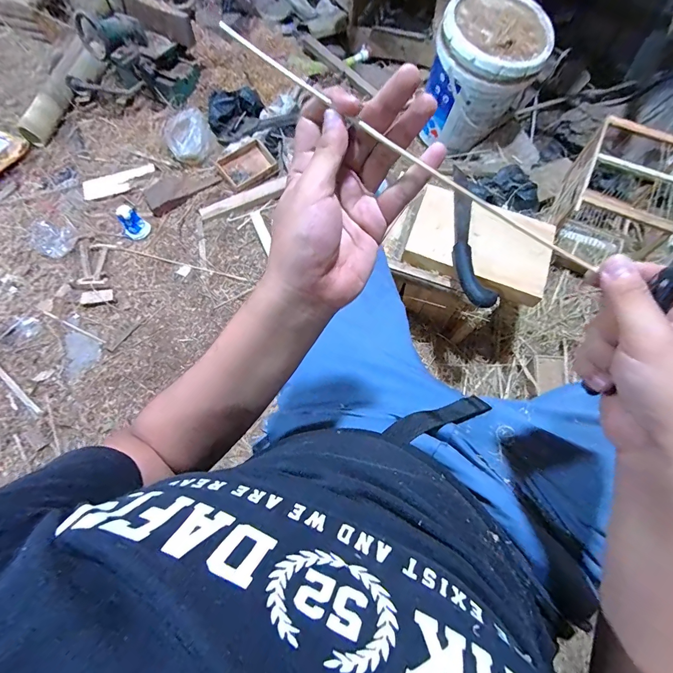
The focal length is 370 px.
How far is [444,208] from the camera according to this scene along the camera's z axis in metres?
0.80

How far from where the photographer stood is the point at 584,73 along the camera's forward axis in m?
1.34

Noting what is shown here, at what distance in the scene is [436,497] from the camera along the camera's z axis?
28.0 centimetres

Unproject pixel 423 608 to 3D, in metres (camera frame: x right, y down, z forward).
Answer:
(0.044, 0.138, 0.186)

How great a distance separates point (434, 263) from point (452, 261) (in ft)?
0.12

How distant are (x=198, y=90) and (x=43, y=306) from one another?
875 millimetres

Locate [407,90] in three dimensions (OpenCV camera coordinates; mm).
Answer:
(45, -156, 232)

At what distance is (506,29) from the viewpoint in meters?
1.01

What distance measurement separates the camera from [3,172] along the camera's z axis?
1.15m

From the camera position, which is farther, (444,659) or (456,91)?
(456,91)

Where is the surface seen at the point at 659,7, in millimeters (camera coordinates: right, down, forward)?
(1015, -1035, 1157)

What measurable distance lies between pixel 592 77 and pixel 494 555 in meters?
1.73

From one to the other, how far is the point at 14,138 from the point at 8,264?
1.769 feet

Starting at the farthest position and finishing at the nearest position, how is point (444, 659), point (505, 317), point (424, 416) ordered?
point (505, 317)
point (424, 416)
point (444, 659)

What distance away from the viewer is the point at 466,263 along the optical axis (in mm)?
707

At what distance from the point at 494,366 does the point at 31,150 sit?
1.57m

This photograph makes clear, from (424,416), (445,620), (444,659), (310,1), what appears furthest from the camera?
(310,1)

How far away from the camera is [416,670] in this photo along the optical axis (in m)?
0.15

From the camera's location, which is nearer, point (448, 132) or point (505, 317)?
point (505, 317)

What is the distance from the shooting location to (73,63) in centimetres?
125.4

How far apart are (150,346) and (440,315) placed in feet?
2.39

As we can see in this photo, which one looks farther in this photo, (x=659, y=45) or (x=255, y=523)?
(x=659, y=45)

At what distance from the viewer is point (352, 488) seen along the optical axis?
0.26 metres
